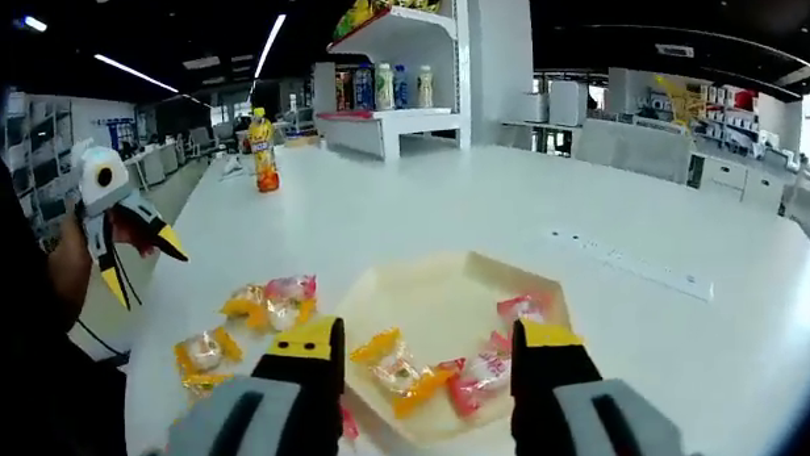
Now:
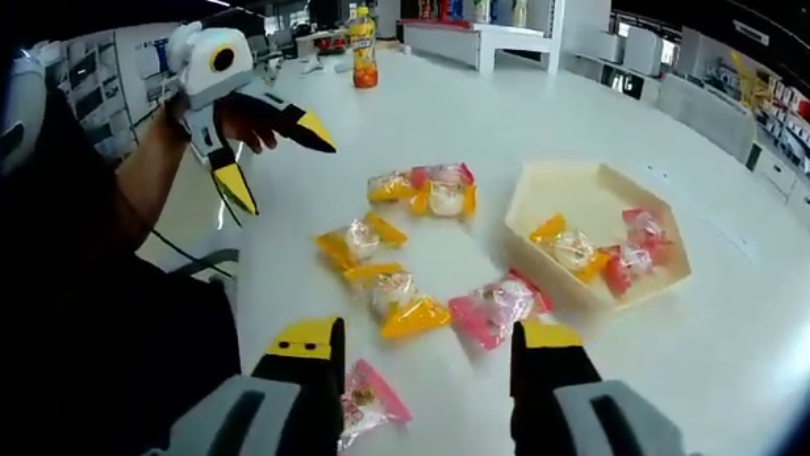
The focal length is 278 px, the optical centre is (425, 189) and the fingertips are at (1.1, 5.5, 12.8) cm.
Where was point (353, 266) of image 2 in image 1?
[194, 375]
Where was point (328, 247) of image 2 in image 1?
[178, 357]
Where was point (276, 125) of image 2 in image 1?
[147, 235]
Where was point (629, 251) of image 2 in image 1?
[478, 364]
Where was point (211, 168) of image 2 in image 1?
[100, 270]
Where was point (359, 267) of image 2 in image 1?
[193, 375]
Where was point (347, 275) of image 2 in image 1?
[186, 383]
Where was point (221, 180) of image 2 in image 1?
[106, 281]
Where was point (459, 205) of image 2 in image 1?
[293, 321]
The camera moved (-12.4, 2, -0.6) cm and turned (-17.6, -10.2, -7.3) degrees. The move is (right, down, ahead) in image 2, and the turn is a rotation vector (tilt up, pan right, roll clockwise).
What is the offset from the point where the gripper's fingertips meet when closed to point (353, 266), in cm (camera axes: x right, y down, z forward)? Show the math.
Match in image 1: (194, 375)
Lens distortion: too large to triangulate
Estimated depth ≈ 20.6 cm
Right of the camera ≈ -5.6 cm
Down from the camera ≈ 6.0 cm
From the fingertips = (right, down, depth) - fingertips = (-5.6, 6.0, 20.6) - (1.1, 5.5, 12.8) = (-6.7, 0.5, 7.8) cm
Is that point where the fingertips would close? no
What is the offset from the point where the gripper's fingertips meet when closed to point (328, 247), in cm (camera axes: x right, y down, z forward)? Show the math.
Match in image 1: (178, 357)
Lens distortion: too large to triangulate
Estimated depth ≈ 21.7 cm
Right of the camera ≈ -8.1 cm
Down from the camera ≈ 4.8 cm
From the fingertips = (right, down, depth) - fingertips = (-8.1, 4.8, 21.7) - (1.1, 5.5, 12.8) = (-9.2, -0.7, 8.9) cm
Is that point where the fingertips would close? no
